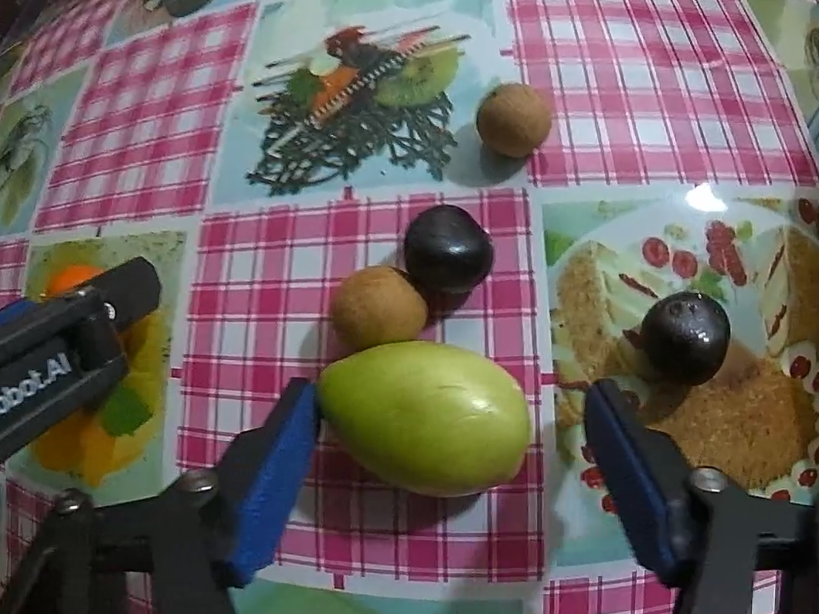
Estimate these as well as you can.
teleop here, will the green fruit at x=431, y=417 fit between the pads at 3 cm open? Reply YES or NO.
NO.
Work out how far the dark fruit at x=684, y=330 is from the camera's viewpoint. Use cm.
11.4 cm.
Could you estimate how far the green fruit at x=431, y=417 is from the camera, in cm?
9.9 cm.
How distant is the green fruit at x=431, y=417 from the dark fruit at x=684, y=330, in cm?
6.9 cm.
